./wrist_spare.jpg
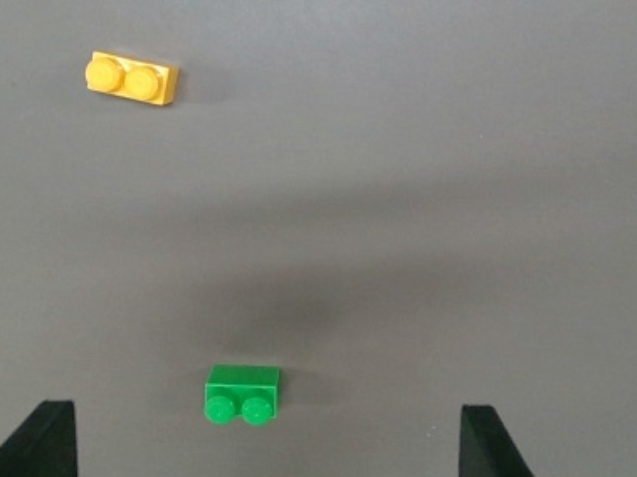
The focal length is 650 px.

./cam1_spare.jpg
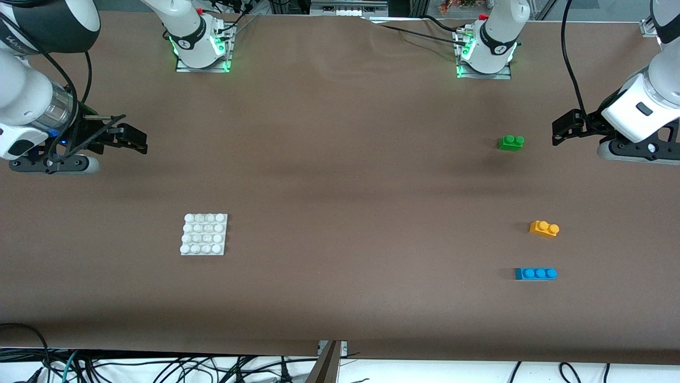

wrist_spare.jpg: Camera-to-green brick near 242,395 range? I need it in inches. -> Around 22.2 in.
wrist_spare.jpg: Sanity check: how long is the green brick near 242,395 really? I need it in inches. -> Around 2.6 in.
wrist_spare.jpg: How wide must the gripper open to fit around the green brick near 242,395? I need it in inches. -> Around 1.8 in.
